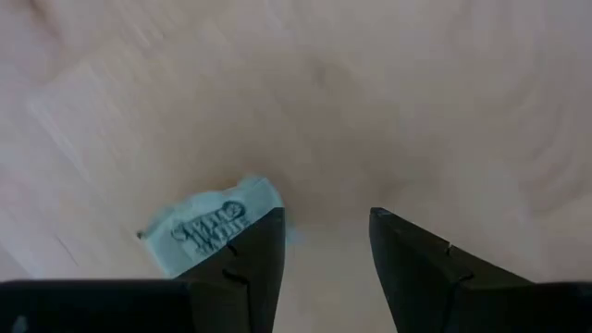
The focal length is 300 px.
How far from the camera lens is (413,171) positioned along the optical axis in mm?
110

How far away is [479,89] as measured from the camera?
0.102 meters

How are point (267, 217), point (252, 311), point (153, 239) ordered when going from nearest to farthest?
point (252, 311), point (267, 217), point (153, 239)

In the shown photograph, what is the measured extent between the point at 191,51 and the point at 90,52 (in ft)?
0.118

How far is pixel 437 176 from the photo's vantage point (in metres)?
0.110

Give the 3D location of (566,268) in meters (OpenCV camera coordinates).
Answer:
(0.107, 0.040, 0.118)

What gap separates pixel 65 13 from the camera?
0.100m

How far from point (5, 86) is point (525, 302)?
159 mm

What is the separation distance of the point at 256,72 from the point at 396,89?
4.9 cm

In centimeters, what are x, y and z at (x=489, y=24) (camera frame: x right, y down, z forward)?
(6.4, -4.7, 9.7)

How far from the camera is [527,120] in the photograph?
0.105 metres

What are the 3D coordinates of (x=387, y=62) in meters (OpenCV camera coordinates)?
(0.031, -0.036, 0.101)

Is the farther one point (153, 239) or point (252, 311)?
point (153, 239)

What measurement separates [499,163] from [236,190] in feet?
0.318

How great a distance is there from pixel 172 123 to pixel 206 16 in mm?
39

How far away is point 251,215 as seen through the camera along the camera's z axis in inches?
4.34

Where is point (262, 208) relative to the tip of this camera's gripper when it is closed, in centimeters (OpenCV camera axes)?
(-2.4, -0.3, 0.2)

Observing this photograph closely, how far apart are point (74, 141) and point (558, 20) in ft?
0.570

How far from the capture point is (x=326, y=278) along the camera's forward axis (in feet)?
0.400

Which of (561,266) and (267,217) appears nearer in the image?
(267,217)

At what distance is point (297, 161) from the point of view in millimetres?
110

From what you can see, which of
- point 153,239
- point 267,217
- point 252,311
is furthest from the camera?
point 153,239

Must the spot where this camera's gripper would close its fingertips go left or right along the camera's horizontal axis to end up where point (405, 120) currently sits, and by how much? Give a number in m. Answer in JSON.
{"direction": "right", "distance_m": 0.028}

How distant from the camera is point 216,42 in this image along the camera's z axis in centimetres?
10.1

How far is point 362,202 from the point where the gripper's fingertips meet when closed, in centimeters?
1.6

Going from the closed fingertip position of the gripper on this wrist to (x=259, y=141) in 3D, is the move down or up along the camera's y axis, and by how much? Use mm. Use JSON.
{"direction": "up", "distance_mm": 28}
